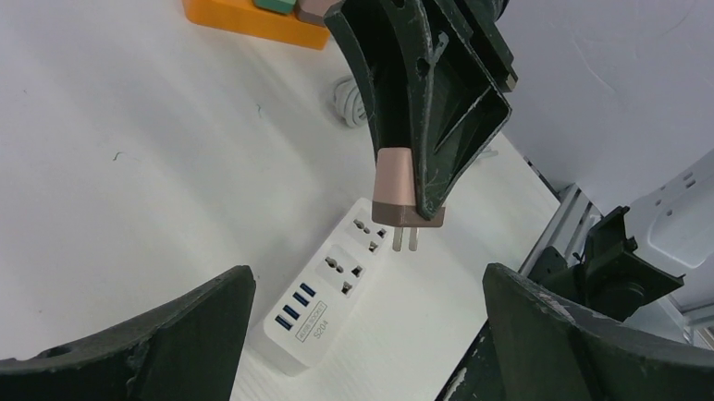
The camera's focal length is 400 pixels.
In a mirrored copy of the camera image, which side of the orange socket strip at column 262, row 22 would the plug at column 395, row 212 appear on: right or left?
left
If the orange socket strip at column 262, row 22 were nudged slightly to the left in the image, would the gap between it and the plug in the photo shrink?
no
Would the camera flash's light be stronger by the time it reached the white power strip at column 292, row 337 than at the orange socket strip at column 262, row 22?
yes
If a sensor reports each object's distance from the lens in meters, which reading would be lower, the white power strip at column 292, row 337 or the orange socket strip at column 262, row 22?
the white power strip
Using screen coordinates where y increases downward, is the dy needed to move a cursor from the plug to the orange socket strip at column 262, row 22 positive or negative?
negative
